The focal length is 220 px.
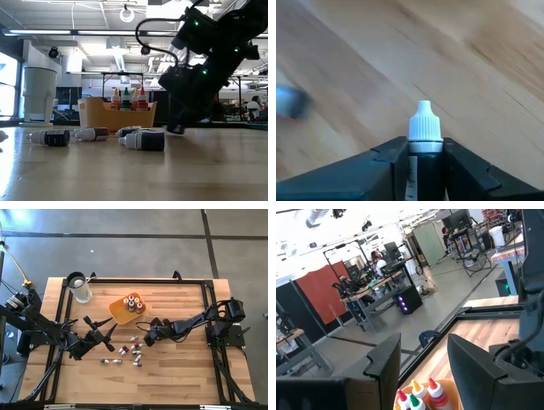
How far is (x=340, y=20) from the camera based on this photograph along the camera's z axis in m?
0.157

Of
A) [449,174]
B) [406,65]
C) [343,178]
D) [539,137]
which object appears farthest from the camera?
[406,65]

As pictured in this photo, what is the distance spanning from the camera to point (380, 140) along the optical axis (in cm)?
12.5

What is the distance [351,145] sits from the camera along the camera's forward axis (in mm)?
127

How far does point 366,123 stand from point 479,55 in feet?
0.258

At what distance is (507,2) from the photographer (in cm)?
14.0

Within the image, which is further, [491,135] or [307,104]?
[307,104]

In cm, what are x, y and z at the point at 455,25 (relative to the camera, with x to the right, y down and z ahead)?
(2.9, -4.8, 14.1)

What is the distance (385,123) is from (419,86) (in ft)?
0.098

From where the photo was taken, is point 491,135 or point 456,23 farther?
point 456,23

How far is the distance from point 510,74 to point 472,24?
4.0cm

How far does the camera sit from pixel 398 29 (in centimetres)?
14.7

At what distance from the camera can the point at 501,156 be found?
0.369ft

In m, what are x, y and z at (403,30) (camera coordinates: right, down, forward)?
(-0.005, -0.047, 0.146)

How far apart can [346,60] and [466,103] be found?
8.3 centimetres

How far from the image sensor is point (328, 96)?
140 mm

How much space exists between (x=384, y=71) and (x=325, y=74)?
0.133ft

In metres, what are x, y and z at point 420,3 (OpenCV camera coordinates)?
(0.007, -0.066, 0.151)

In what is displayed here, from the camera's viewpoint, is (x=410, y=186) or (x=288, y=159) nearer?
(x=410, y=186)

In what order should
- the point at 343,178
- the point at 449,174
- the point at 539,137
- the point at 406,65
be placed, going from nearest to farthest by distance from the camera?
the point at 343,178
the point at 449,174
the point at 539,137
the point at 406,65

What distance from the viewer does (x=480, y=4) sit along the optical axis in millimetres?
143

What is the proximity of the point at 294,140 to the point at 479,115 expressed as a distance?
11.4 cm

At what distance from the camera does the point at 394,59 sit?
0.461ft
